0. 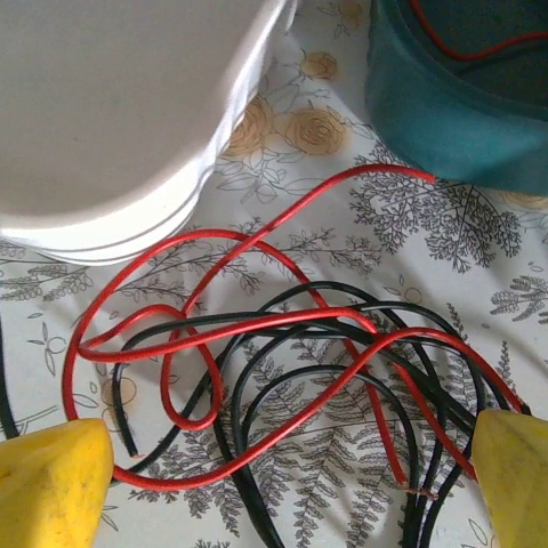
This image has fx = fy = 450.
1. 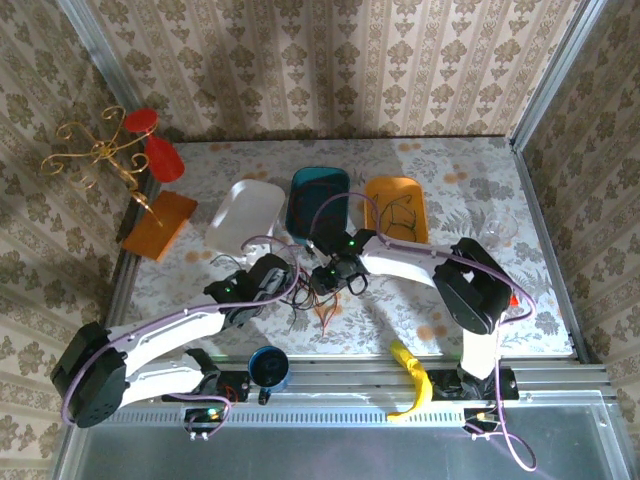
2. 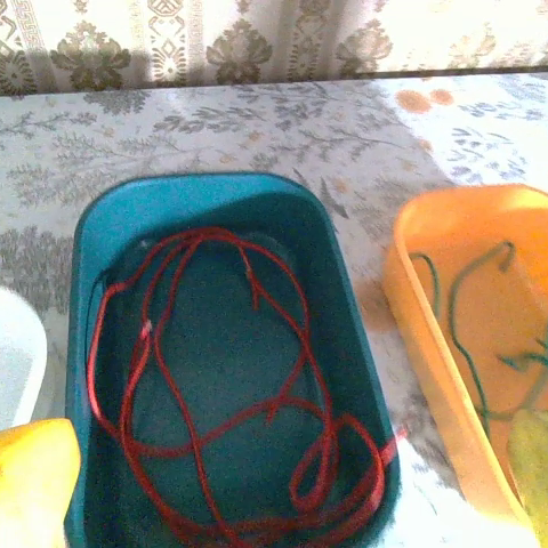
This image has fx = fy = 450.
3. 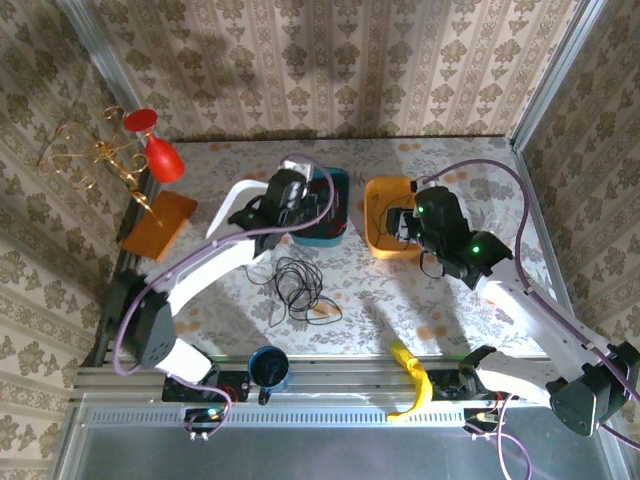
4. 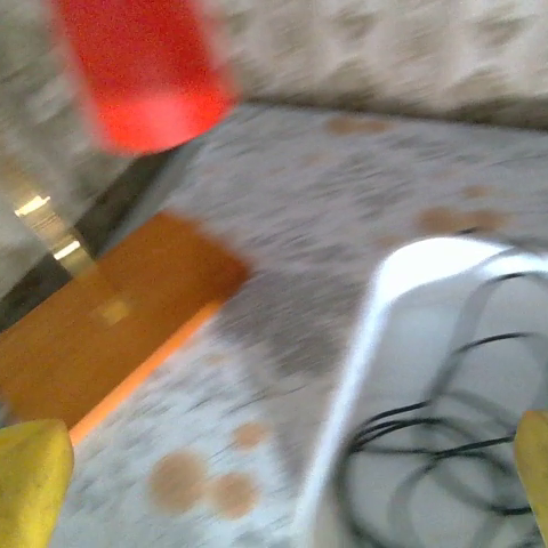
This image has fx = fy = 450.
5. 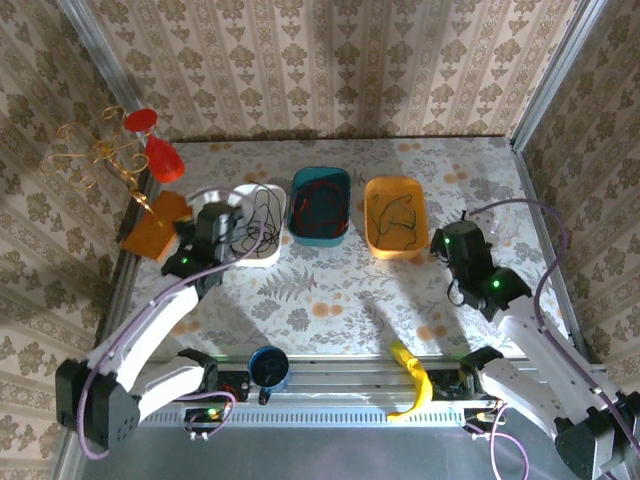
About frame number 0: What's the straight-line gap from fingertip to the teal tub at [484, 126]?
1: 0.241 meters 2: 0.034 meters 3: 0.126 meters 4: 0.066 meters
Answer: 3
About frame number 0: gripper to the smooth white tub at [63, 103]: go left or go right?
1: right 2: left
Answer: 2
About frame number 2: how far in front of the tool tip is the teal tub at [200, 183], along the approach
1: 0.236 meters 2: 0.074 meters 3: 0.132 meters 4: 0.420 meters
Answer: 1
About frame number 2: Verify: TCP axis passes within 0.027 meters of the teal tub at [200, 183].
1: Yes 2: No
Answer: 2
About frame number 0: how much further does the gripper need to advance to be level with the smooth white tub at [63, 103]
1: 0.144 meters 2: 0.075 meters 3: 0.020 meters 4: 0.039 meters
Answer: 1
